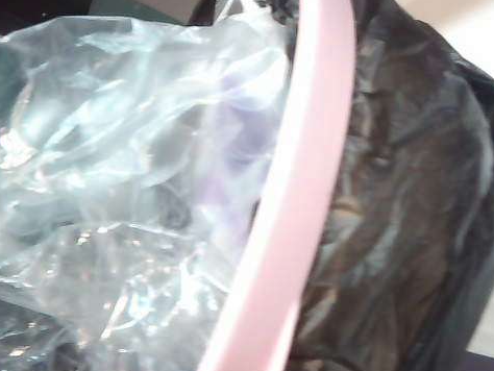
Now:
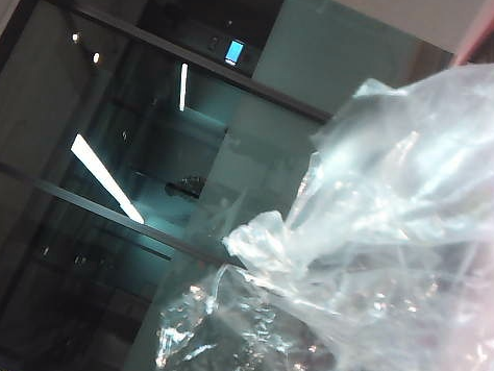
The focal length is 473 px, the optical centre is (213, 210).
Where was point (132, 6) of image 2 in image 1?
out of view
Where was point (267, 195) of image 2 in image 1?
hidden
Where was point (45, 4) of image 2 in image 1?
out of view
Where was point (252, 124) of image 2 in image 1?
hidden
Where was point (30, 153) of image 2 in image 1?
out of view
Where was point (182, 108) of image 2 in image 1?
out of view
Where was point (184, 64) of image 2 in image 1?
out of view
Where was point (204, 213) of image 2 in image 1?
hidden
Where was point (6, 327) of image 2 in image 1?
out of view
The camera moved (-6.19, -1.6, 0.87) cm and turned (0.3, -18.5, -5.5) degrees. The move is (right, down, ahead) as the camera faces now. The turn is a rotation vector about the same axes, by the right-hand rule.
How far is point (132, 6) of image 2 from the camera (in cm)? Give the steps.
Same point in image 1: out of view, so can't triangulate
Estimated depth ≈ 338.4 cm
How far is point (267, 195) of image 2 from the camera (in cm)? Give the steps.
Same point in image 1: hidden, so can't triangulate
Estimated depth ≈ 297.7 cm
